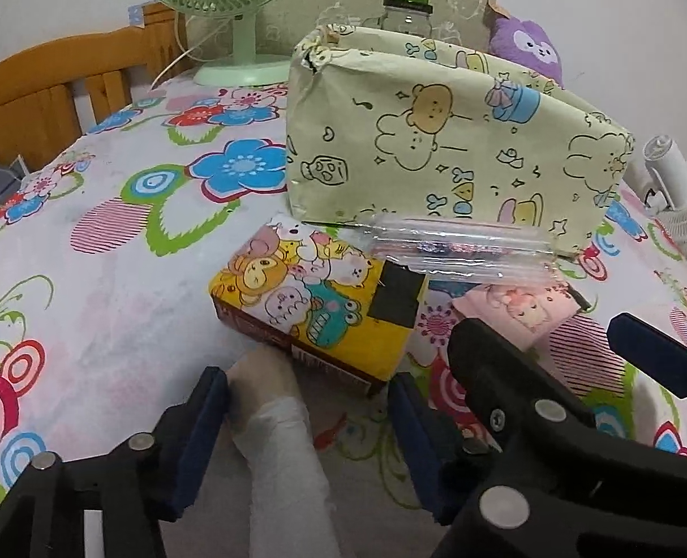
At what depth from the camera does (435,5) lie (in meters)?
0.46

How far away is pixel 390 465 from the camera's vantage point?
107mm

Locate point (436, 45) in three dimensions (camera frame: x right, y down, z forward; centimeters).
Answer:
(8.2, -19.1, 23.4)

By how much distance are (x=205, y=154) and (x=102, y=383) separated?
0.646ft

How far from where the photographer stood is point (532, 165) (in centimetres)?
15.5

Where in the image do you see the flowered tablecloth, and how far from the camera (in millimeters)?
(120, 298), 143 millimeters

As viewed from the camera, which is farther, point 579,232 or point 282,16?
point 282,16

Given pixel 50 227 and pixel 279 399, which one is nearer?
pixel 279 399

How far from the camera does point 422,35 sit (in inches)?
15.52

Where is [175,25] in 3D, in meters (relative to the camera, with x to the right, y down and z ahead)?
(-0.275, -0.447, 0.433)

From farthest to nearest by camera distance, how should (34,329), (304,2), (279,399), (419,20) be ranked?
(304,2), (419,20), (34,329), (279,399)

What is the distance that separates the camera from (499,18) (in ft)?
1.44

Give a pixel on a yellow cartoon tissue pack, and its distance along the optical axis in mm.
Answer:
[318,309], 122 mm

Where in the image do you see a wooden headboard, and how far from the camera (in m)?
(41, 105), 0.491 m

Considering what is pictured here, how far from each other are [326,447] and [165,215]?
0.532 ft

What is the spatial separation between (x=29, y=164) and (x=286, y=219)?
0.94m

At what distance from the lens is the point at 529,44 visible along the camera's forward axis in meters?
0.42

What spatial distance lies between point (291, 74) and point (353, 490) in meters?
0.17

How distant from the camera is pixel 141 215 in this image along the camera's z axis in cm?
18.8

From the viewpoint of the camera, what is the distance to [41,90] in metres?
0.47
